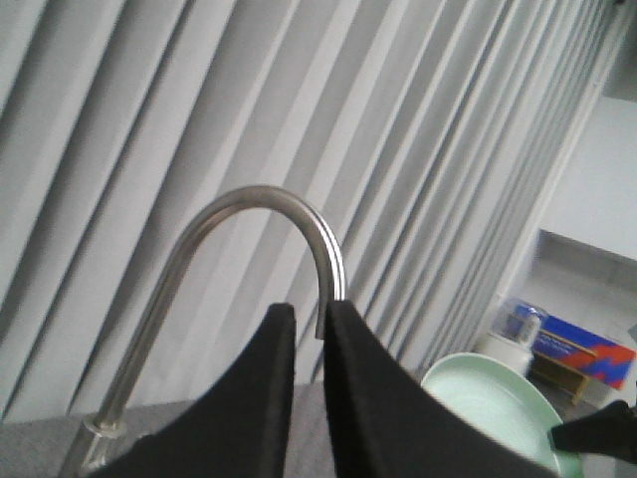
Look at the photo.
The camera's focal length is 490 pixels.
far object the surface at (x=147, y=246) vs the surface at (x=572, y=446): The surface at (x=147, y=246).
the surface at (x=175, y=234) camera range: 654 millimeters.
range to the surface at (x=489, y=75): 1294 millimeters.
